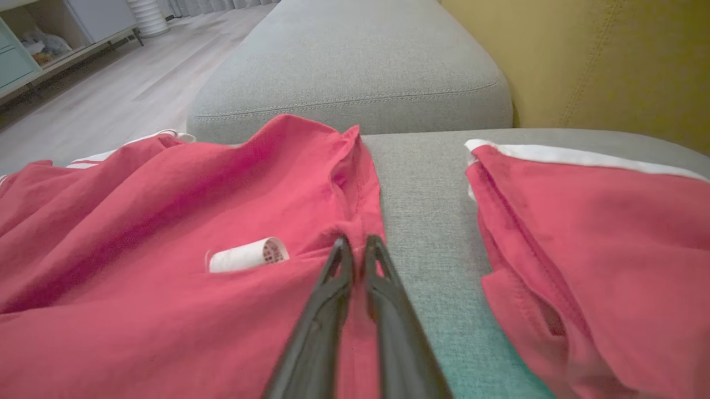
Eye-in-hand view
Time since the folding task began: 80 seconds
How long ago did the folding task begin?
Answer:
The folding task began 80 seconds ago.
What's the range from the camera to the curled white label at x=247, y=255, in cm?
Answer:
Roughly 12.5 centimeters
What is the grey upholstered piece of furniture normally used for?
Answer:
It is normally used for sitting or lounging on.
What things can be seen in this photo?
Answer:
There are red pieces of clothing with white trim, a white tag, a grey and yellow sofa, a wood-look floor and part of a low cabinet.
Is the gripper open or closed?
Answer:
The gripper looks closed or nearly closed, with its two finger tips close together.
